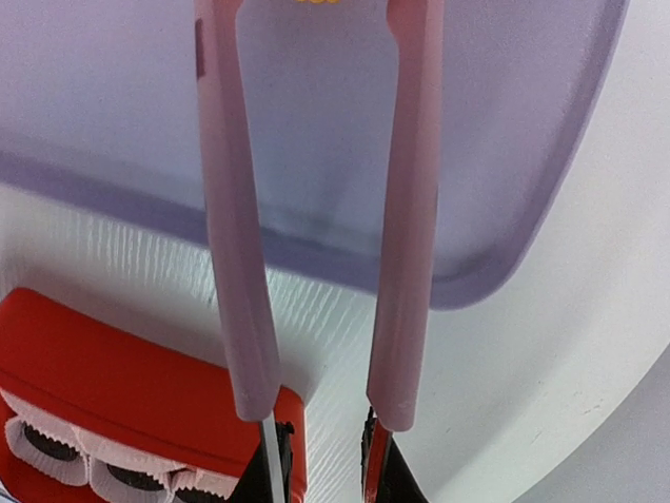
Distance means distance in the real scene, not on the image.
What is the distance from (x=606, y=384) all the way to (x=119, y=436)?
333 millimetres

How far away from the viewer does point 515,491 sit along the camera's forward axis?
0.302m

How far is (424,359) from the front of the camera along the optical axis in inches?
7.18

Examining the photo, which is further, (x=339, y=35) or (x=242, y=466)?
(x=242, y=466)

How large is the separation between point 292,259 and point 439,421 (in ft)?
0.508

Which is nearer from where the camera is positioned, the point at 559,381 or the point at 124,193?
the point at 124,193

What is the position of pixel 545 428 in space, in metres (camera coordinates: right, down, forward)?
(0.175, 0.146, 0.242)

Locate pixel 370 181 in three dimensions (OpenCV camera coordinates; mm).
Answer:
(13, -26, 134)

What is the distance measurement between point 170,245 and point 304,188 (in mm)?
61

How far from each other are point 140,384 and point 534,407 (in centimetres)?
25.5

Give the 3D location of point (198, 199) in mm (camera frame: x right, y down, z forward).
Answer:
(-52, -20, 130)

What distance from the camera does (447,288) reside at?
0.155 m

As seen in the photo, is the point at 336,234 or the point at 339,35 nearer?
the point at 339,35

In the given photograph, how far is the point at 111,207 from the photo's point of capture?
12.1cm

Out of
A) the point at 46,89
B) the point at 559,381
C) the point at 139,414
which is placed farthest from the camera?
the point at 559,381

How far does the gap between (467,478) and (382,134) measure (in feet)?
0.965

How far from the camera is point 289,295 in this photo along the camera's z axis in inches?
6.13

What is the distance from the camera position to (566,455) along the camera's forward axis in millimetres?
279

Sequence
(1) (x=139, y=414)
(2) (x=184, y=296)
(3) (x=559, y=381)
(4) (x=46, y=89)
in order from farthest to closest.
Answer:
(3) (x=559, y=381) > (2) (x=184, y=296) > (1) (x=139, y=414) > (4) (x=46, y=89)

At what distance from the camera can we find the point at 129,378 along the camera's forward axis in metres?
0.138

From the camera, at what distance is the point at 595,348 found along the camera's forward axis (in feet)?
0.664

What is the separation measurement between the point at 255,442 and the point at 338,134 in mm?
132

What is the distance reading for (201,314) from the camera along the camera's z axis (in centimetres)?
15.7
